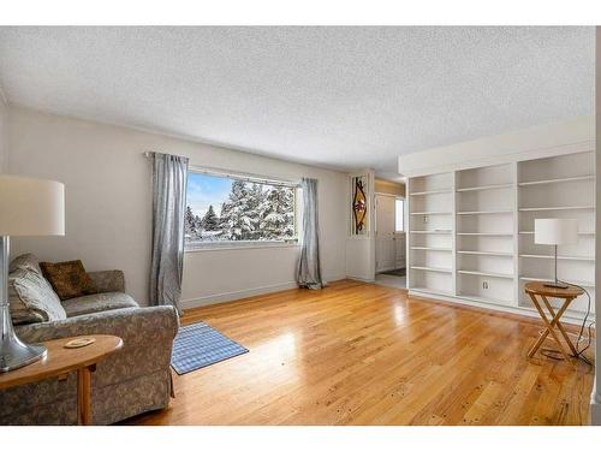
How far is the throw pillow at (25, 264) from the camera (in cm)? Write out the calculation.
Opposite edges: (9, 264), (39, 264)
Real span ≈ 24.5 cm
Span in pixels = 39 - 9 = 30 px
Focal length ≈ 280 px
Depth = focal length * real span / span in pixels = 280 * 24.5 / 30 = 228.7 cm
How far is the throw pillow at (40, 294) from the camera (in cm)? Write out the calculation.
Opposite edges: (9, 309), (64, 309)
Real span ≈ 29.6 cm
Span in pixels = 64 - 9 = 55 px
Depth = focal length * real span / span in pixels = 280 * 29.6 / 55 = 150.7 cm
